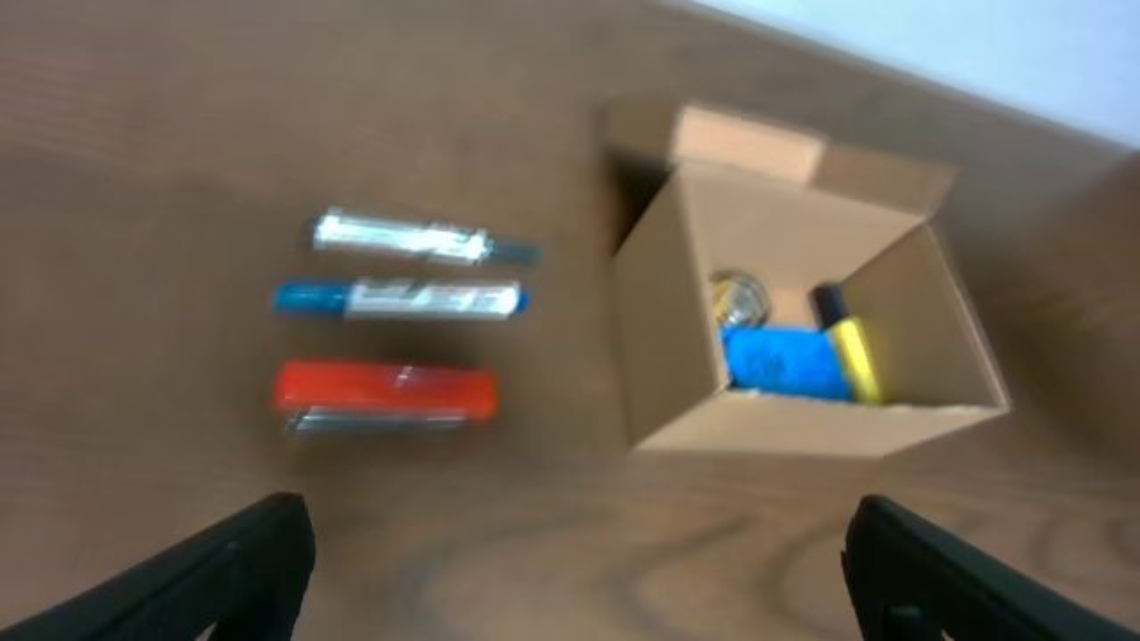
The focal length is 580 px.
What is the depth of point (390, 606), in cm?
26.7
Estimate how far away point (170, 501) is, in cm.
25.7
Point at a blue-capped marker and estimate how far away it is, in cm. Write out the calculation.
Location: (401, 296)
Edge pixels: (275, 297), (528, 301)
Apparent size = sqrt((528 - 275)^2 + (301 - 297)^2) = 253 px
Real size ≈ 13.8 cm
Depth = focal length * real size / apparent size = 580 * 13.8 / 253 = 31.6 cm
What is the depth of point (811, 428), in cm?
32.0
